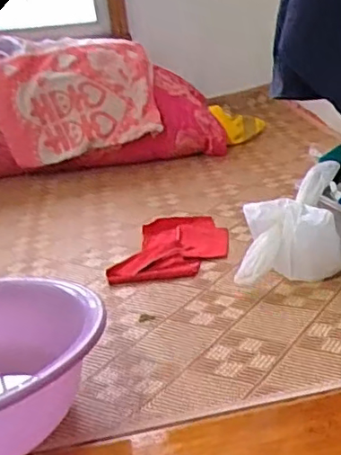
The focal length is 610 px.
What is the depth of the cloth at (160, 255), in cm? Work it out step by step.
Edge pixels: (108, 268), (227, 255)
True size ≈ 22.9 cm
Apparent size = √((227 − 108)² + (268 − 255)²) = 120 px
Depth = focal length × true size ÷ apparent size = 610 × 22.9 ÷ 120 = 116.4 cm
